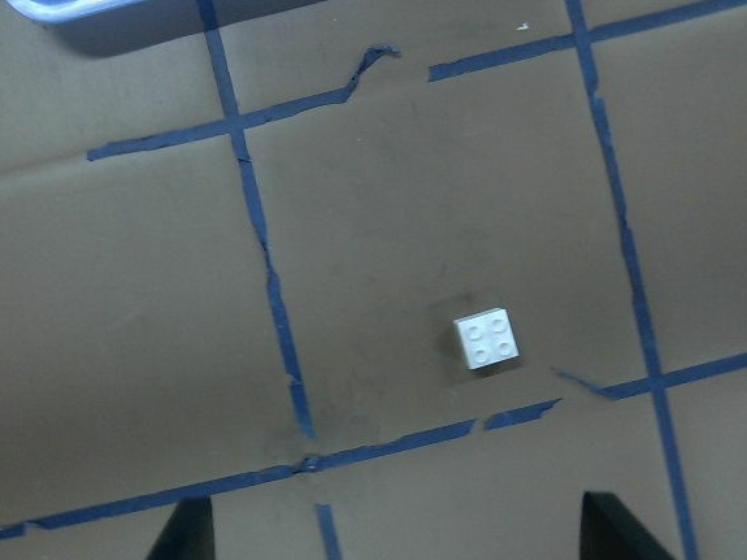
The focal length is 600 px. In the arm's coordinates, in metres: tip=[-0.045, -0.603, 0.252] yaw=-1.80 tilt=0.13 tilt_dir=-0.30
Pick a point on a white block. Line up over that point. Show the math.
White block: at (486, 338)
Where the gripper would land: (365, 383)
Error right in the image ≈ 0.077 m
Error up in the image ≈ 0.029 m
Image right, in the arm's axes = (cos(yaw), sin(yaw)) = (cos(-1.80), sin(-1.80)) = (-0.227, -0.974)
Image up, in the arm's axes = (-sin(yaw), cos(yaw)) = (0.974, -0.227)
Move = error right * image right + error up * image up = 0.077 * (-0.227, -0.974) + 0.029 * (0.974, -0.227) = (0.011, -0.082) m
Target = tip + move = (-0.045, -0.603) + (0.011, -0.082) = (-0.034, -0.685) m
Length of the move = sqrt(0.011^2 + (-0.082)^2) = 0.083 m
Lined up before the move (within 0.02 m)? 0.083 >= 0.02, so no
